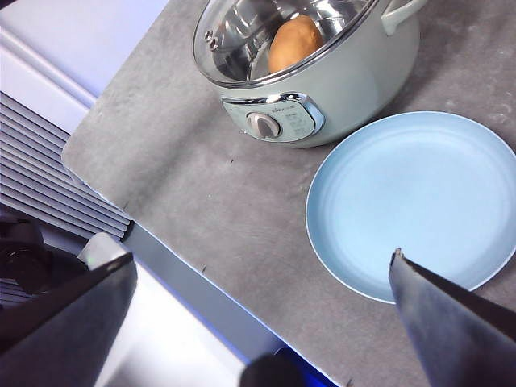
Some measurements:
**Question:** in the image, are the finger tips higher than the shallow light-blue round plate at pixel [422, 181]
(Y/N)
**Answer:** N.

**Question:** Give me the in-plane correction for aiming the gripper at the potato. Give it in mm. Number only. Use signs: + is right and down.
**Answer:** [+39, -86]

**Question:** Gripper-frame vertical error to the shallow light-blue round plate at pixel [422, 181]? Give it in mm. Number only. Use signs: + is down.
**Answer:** +52

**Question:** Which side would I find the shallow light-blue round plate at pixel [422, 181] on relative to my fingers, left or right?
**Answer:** right

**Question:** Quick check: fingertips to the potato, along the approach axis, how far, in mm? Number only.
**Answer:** 324

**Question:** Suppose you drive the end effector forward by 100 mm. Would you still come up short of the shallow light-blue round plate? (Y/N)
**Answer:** Y.

